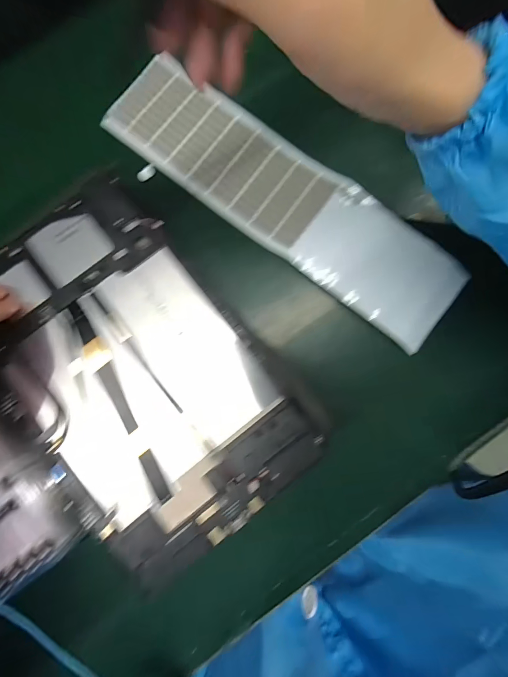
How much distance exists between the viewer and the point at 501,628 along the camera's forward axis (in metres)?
0.18

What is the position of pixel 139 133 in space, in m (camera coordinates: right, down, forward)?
(-0.098, -0.175, 0.279)

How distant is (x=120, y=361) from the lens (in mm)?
214

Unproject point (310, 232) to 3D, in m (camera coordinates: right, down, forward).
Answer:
(0.047, -0.087, 0.269)

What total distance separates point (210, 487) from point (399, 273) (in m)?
0.21

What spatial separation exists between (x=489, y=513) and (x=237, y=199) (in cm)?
29.5

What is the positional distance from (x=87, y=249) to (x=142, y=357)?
0.08 metres

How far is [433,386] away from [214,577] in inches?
9.25

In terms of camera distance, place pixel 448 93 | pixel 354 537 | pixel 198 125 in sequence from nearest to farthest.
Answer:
1. pixel 448 93
2. pixel 354 537
3. pixel 198 125

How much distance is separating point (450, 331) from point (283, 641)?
28.1 centimetres

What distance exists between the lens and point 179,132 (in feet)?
0.92

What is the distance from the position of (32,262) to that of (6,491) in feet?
0.52

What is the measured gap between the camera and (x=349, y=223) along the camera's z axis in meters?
0.27

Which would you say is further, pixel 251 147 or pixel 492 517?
pixel 251 147

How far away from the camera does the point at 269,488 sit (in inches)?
8.19

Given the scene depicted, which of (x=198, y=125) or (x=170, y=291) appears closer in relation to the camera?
(x=170, y=291)

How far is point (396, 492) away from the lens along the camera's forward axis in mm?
260

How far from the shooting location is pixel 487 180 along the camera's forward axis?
0.533 feet

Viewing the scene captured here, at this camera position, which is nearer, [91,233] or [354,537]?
[91,233]

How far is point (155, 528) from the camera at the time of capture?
0.681ft

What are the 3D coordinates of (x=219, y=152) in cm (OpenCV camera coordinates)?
(-3.0, -16.0, 28.0)

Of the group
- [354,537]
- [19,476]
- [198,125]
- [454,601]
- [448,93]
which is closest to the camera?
[448,93]

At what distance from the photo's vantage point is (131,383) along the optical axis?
0.21 metres
